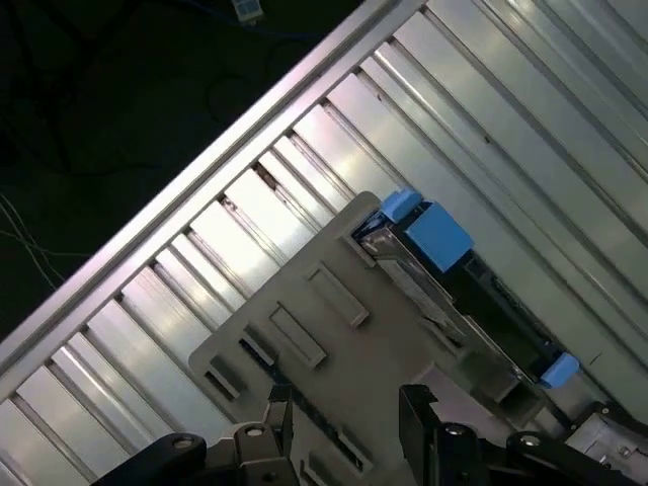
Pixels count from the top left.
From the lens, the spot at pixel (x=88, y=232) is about 116.2 centimeters away.
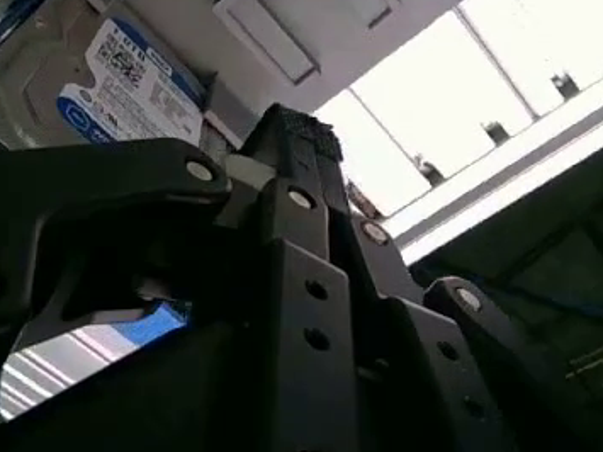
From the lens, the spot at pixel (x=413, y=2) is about 30.4 centimeters away.
